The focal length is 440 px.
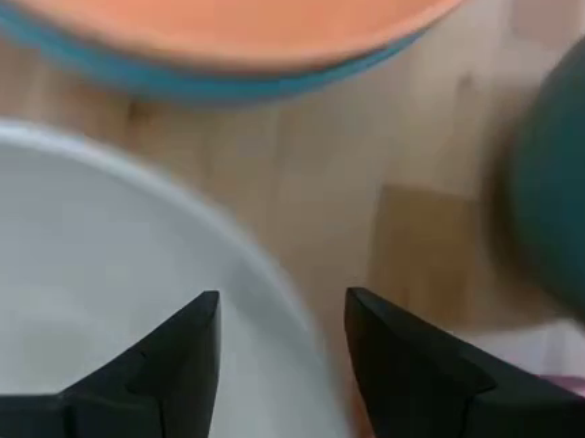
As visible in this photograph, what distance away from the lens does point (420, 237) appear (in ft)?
0.608

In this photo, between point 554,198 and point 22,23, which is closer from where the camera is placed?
point 22,23

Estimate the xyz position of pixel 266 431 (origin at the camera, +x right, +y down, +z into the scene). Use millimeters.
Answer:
(-10, 78, 158)

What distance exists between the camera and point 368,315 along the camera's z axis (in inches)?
3.59

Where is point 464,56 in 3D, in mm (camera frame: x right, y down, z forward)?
(72, -69, 198)

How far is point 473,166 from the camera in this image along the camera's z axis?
0.196m

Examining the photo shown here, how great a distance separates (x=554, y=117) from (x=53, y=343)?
7.13 inches

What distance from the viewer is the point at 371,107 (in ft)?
0.595

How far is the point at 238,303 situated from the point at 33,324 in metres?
0.070

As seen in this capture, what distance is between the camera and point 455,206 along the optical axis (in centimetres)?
19.2

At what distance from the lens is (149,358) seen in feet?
0.217

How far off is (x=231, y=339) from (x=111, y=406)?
12.0 cm

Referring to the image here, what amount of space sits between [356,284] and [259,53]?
11.7cm

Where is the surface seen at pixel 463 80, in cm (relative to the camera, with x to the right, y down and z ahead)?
(7.2, -5.9, 19.7)

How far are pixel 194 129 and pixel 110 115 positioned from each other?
0.030 meters

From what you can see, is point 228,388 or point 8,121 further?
point 228,388

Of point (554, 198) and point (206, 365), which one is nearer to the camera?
point (206, 365)

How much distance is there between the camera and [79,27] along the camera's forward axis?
2.58 inches

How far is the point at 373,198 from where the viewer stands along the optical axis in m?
0.179

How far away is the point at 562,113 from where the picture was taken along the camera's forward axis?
14.8 centimetres

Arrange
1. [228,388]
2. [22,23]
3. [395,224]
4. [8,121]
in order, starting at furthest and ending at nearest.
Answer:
[395,224] > [228,388] > [8,121] > [22,23]

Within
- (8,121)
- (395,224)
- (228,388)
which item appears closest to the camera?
(8,121)

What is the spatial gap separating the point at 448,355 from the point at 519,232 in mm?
116
